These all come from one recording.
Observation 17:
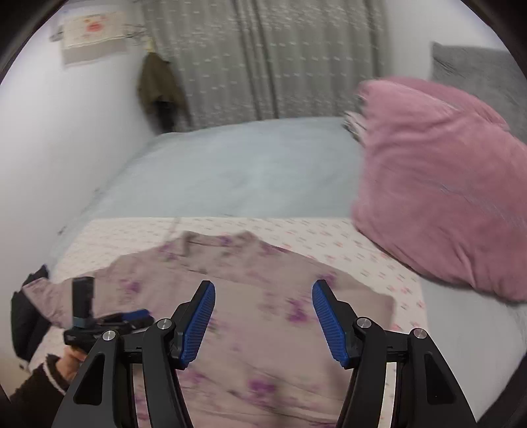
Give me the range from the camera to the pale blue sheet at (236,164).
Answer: Somewhere near 27.9 inches.
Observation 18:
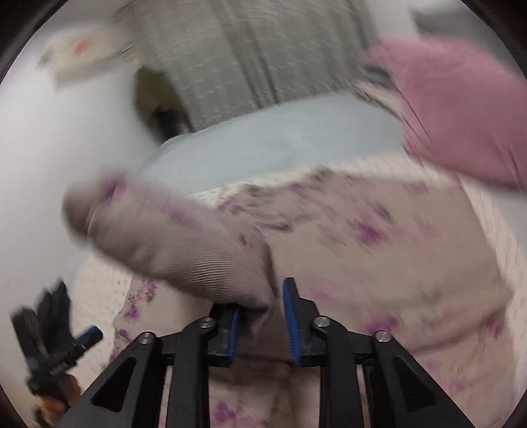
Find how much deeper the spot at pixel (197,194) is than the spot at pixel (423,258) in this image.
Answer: That's about 13.9 inches.
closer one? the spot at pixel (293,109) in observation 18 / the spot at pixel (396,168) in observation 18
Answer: The spot at pixel (396,168) in observation 18 is nearer.
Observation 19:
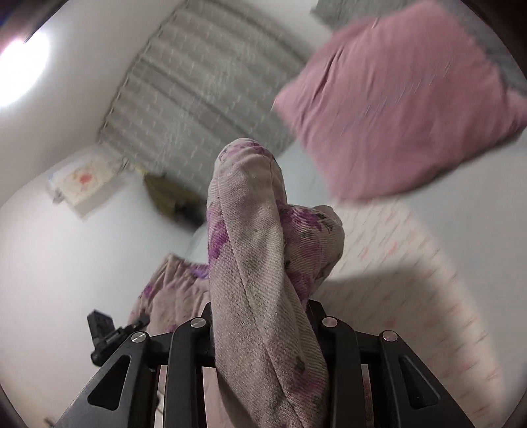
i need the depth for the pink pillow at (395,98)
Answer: The depth is 10.7 inches.
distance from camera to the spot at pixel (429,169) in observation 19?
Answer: I'd say 10.6 inches.
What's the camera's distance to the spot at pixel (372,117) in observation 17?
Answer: Roughly 13.8 inches from the viewpoint.
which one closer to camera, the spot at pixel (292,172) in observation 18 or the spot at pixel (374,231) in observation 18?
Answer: I'd say the spot at pixel (374,231) in observation 18.
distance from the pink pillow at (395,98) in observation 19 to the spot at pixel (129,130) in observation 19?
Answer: ~103.6 inches
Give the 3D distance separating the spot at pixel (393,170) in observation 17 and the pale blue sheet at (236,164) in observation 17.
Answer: About 21.0 inches, straight-line.
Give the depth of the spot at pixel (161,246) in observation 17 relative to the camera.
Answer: Looks like 16.6 inches.
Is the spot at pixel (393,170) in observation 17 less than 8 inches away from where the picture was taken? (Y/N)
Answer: N.
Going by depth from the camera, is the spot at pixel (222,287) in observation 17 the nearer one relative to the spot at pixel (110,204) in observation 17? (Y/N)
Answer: Y.
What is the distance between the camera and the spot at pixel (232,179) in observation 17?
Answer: About 24.8 inches.
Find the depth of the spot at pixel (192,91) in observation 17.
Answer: I'd say 66.2 inches.
